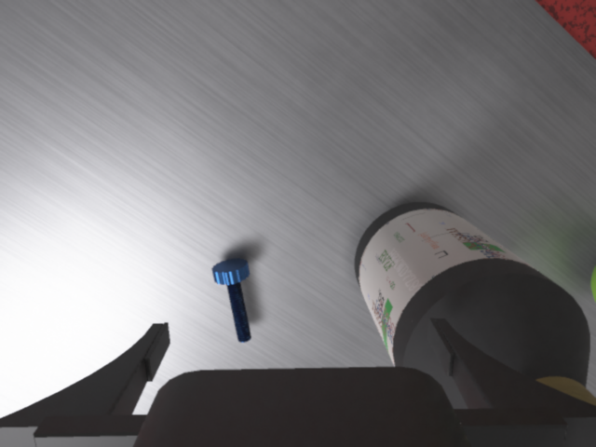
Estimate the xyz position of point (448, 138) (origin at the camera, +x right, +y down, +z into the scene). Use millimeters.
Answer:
(78, -44, 236)

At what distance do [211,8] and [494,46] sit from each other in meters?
0.138

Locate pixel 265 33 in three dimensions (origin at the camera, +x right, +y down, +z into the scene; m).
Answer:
(-0.015, -0.090, 0.217)

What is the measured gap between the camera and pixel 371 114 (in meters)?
0.231

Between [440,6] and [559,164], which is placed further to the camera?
[559,164]

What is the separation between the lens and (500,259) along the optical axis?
0.543 feet

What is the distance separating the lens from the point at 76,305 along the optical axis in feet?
0.826

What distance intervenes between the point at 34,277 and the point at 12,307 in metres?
0.023

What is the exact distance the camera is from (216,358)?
0.267 metres

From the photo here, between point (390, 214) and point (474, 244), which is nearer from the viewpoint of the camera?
point (474, 244)

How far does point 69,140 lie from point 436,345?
0.195 metres

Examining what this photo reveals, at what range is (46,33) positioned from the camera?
21.1 centimetres

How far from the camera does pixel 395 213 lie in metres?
0.237

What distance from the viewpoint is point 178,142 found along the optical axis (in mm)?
229

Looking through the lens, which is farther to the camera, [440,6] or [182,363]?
[182,363]

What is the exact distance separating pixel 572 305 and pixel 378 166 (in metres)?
0.115

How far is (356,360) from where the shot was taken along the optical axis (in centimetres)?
27.3
